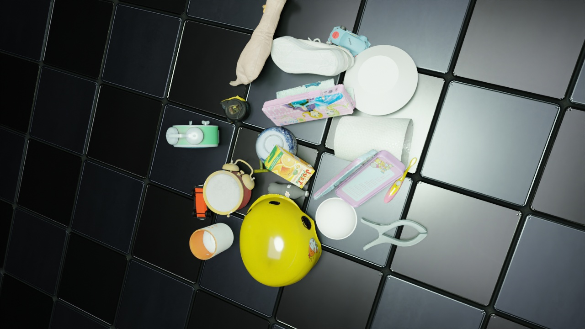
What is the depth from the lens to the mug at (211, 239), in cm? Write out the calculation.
Edge pixels: (189, 248), (233, 234)
True span across the line of sight ~ 12.7 cm
Apparent span = sqrt((233 - 189)**2 + (248 - 234)**2) = 46 px
Focal length ~ 420 px
Distance from the camera = focal length * true span / apparent span = 420 * 12.7 / 46 = 116.0 cm
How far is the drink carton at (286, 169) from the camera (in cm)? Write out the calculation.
Edge pixels: (268, 155), (309, 179)
True span across the line of sight ~ 12.2 cm
Apparent span = sqrt((309 - 268)**2 + (179 - 155)**2) = 48 px
Distance from the camera = focal length * true span / apparent span = 420 * 12.2 / 48 = 106.8 cm
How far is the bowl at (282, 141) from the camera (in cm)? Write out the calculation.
Edge pixels: (255, 148), (295, 138)
True span across the line of sight ~ 11.0 cm
Apparent span = sqrt((295 - 255)**2 + (148 - 138)**2) = 41 px
Distance from the camera = focal length * true span / apparent span = 420 * 11.0 / 41 = 112.7 cm
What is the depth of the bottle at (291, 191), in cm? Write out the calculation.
Edge pixels: (268, 186), (308, 195)
True span across the line of sight ~ 11.0 cm
Apparent span = sqrt((308 - 268)**2 + (195 - 186)**2) = 41 px
Distance from the camera = focal length * true span / apparent span = 420 * 11.0 / 41 = 112.7 cm
